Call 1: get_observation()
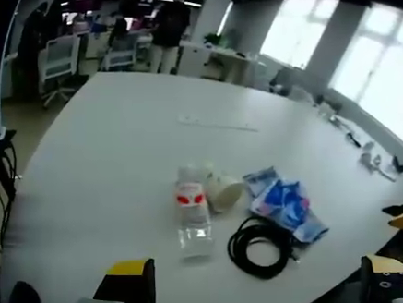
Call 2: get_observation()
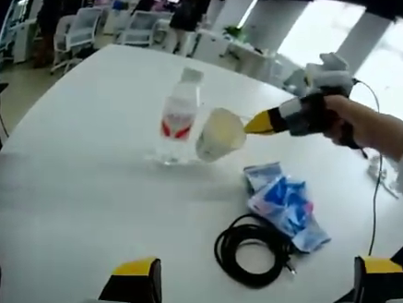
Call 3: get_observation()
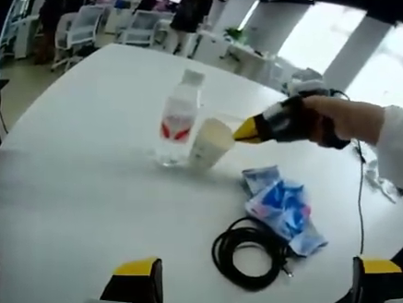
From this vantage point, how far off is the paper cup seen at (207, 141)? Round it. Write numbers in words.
Thirty-three centimetres
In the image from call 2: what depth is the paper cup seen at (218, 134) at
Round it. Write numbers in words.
Thirty centimetres
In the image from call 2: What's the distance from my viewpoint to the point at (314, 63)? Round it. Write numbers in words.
Twenty-six centimetres
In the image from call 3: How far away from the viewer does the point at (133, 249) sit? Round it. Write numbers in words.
Twenty-two centimetres
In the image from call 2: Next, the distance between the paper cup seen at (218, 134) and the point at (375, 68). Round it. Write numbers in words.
Two hundred ninety-five centimetres
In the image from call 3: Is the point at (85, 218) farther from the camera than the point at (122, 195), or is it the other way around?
The point at (122, 195)
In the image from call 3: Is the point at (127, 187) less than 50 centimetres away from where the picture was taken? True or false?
True
